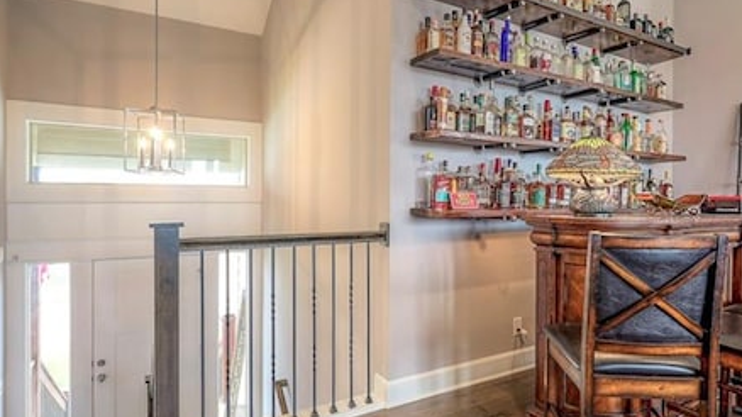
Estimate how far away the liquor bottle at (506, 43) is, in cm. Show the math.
Edges: (507, 17), (506, 62)
Actual span ≈ 26.0 cm
Span in the image = √((507 - 506)² + (62 - 17)²) = 45 px
Focal length ≈ 460 px
Depth = focal length · actual span / span in the image = 460 · 26.0 / 45 = 265.8 cm
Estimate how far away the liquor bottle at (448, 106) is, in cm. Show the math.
Edges: (448, 89), (449, 130)
Actual span ≈ 22.7 cm
Span in the image = √((449 - 448)² + (130 - 89)²) = 41 px
Depth = focal length · actual span / span in the image = 460 · 22.7 / 41 = 254.7 cm
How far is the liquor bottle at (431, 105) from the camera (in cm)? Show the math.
Edges: (431, 86), (432, 130)
Actual span ≈ 23.8 cm
Span in the image = √((432 - 431)² + (130 - 86)²) = 44 px
Depth = focal length · actual span / span in the image = 460 · 23.8 / 44 = 248.8 cm
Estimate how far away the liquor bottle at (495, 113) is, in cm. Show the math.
Edges: (493, 93), (495, 136)
Actual span ≈ 25.0 cm
Span in the image = √((495 - 493)² + (136 - 93)²) = 43 px
Depth = focal length · actual span / span in the image = 460 · 25.0 / 43 = 267.4 cm
